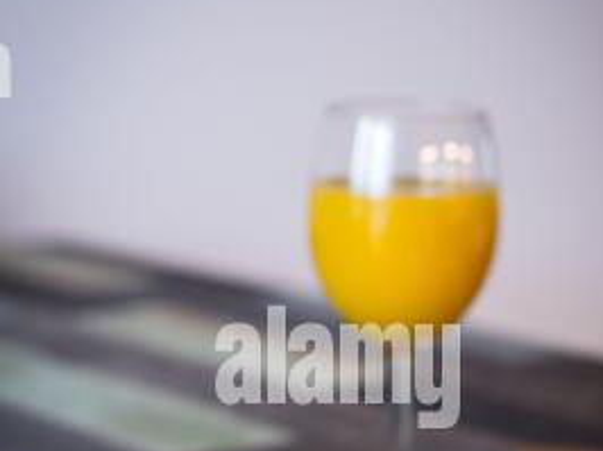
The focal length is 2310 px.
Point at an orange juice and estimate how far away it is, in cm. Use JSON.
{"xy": [402, 250], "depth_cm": 104.8}
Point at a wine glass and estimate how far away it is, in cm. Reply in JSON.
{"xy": [402, 218], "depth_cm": 103.6}
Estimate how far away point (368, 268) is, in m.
1.059
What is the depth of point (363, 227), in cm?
104.3
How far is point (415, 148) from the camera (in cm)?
100.7
